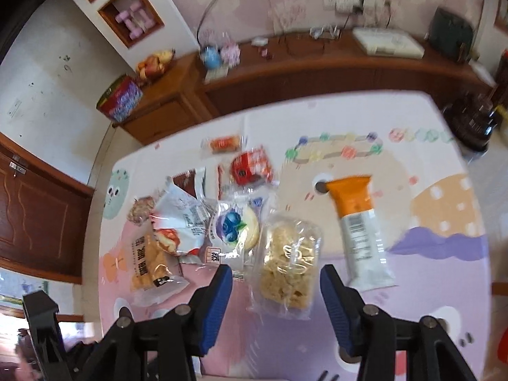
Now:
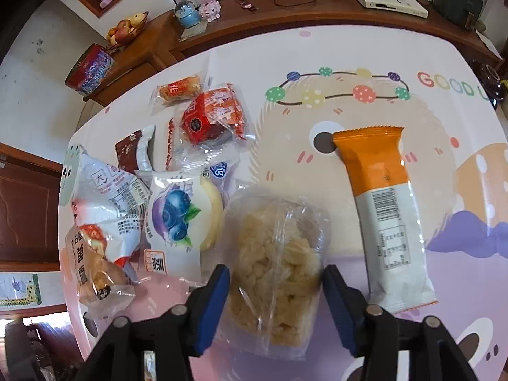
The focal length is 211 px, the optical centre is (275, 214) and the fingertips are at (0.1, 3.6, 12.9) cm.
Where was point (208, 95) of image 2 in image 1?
[249, 154]
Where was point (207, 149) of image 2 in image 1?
[249, 188]
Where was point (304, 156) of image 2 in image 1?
[308, 196]
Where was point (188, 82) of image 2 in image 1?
[232, 140]
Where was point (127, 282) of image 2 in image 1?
[181, 274]
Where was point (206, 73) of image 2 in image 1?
[243, 133]
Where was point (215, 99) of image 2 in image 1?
[254, 157]
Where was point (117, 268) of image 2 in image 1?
[176, 263]
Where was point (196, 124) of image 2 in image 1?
[242, 172]
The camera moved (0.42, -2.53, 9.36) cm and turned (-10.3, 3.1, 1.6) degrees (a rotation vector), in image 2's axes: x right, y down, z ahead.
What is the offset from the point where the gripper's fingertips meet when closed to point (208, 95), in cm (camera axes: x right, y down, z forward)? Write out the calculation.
Match in image 1: (249, 154)
Lens distortion: too large to triangulate
Depth by eye ≈ 13.6 cm
Right of the camera ≈ -5.1 cm
Down from the camera ≈ -9.0 cm
Offset = (right, down, depth) - fingertips = (-5.1, -9.0, 13.6) - (0.1, 3.6, 12.9) = (-5.2, -12.6, 0.7) cm
Between the fingers? no
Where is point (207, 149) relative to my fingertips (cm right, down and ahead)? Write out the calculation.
Match in image 1: (249, 188)
Lens distortion: too large to triangulate
Depth by eye ≈ 15.4 cm
Right of the camera ≈ -5.3 cm
Down from the camera ≈ -5.1 cm
Offset = (right, down, depth) - fingertips = (-5.3, -5.1, 15.4) - (0.1, 3.6, 12.9) = (-5.4, -8.7, 2.5) cm
Between the fingers? no
